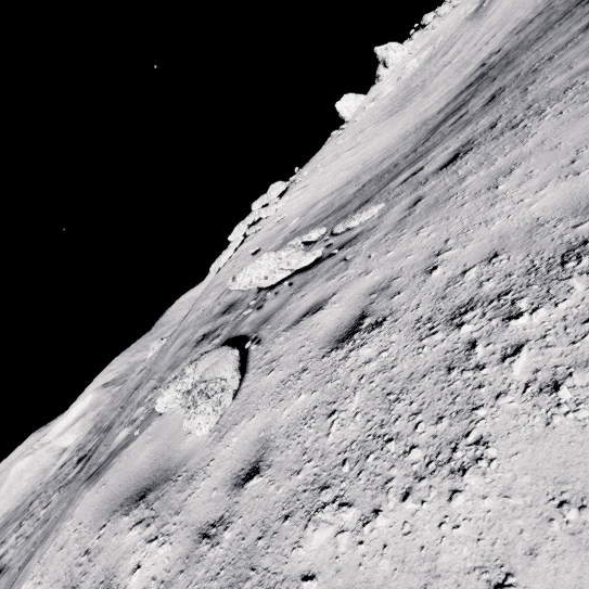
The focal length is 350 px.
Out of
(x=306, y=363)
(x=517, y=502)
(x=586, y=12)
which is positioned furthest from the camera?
(x=586, y=12)

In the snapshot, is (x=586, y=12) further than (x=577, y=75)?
Yes

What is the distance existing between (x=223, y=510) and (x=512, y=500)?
5.57ft

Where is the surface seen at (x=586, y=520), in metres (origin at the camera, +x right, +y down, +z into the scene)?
(0.92, 0.71, 1.12)

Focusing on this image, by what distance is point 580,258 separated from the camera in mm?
2000

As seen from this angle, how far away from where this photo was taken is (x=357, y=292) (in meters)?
3.62

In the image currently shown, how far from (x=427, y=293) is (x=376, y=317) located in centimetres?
46

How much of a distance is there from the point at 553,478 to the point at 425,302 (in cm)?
153

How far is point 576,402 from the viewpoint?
1.41 meters

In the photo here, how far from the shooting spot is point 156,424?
438 centimetres

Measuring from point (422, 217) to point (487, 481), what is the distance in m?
3.39

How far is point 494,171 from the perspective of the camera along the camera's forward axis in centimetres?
390

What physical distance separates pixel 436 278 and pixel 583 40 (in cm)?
705

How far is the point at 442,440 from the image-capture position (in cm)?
166

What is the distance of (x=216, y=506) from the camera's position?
2341 millimetres

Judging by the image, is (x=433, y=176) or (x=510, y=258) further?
(x=433, y=176)

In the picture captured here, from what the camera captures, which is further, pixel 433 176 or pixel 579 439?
pixel 433 176

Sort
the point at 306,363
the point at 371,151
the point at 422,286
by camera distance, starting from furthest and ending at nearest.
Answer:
1. the point at 371,151
2. the point at 306,363
3. the point at 422,286

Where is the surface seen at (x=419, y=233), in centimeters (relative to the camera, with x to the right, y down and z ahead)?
(139, -68, 384)

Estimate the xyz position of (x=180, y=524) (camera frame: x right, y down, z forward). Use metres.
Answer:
(-0.78, 1.58, 2.43)

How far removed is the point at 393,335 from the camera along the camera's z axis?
2589 millimetres

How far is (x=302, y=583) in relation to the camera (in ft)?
5.09

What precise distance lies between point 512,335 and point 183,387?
326 centimetres
